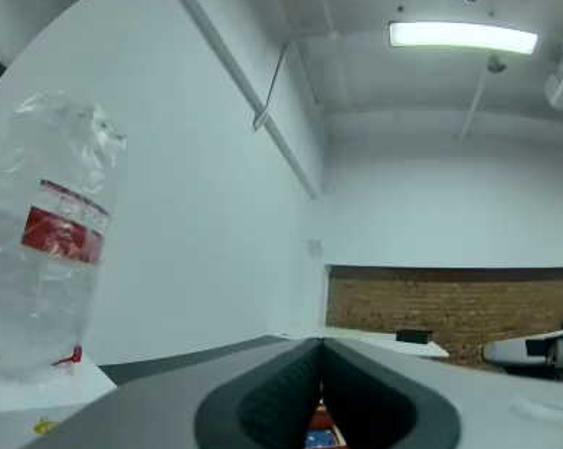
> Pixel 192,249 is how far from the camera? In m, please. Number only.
0.87
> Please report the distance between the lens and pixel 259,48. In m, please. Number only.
1.13
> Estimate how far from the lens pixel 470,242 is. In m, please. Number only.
1.55
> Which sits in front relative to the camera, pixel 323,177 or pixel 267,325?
pixel 267,325
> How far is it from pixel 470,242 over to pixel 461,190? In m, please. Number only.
0.54
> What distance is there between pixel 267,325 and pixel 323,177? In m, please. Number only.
1.62
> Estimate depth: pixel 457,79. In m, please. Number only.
1.45
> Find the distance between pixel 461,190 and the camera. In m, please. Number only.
1.71
